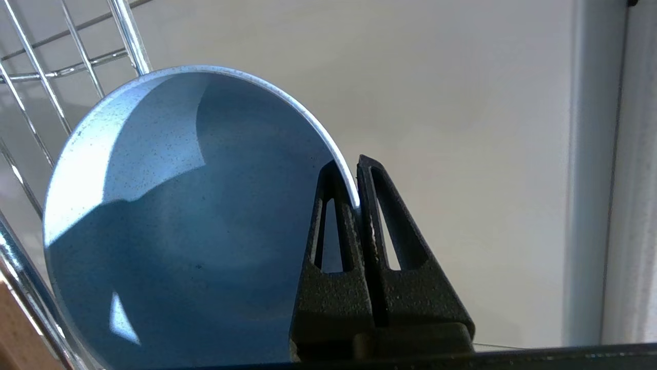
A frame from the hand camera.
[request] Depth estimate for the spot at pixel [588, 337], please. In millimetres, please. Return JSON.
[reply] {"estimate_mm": 244}
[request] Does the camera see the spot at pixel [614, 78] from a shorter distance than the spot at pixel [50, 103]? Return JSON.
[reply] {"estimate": true}
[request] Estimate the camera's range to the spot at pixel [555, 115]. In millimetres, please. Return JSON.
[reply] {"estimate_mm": 191}
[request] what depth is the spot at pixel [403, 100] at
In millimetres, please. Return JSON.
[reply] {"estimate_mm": 221}
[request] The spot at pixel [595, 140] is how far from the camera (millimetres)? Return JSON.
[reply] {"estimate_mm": 188}
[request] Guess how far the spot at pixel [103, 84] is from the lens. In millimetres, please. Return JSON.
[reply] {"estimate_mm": 305}
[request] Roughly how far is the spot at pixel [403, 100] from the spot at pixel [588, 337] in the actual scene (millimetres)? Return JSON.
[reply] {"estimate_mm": 223}
